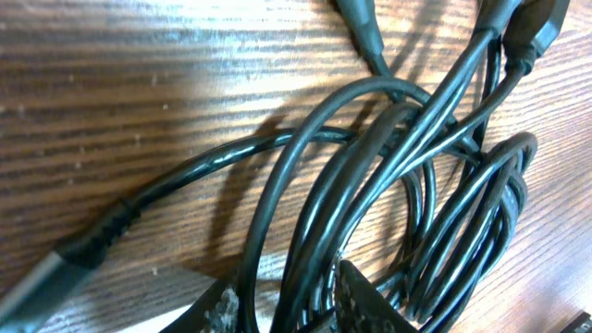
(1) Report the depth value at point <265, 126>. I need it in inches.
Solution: Approx. 3.4 in
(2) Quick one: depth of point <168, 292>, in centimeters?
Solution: Approx. 8.6 cm
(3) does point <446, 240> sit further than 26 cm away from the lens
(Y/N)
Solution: N
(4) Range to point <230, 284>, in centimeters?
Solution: Approx. 7.5 cm
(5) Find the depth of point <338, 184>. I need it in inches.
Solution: Approx. 3.4 in
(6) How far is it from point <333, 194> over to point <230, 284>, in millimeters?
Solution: Approx. 37 mm
